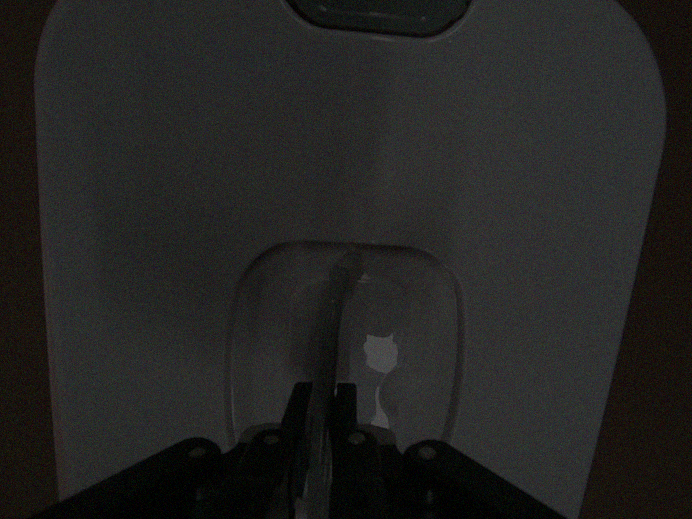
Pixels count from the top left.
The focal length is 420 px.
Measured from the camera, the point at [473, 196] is 11 inches away.
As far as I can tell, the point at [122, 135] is 10 inches from the camera.
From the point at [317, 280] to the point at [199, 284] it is 3 inches.
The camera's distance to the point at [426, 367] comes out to 11 inches.
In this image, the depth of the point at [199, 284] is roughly 11 inches.
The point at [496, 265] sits 11 inches from the camera.
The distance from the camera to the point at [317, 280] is 10 inches.
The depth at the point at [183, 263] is 11 inches.
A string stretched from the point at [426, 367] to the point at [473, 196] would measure 5 inches.
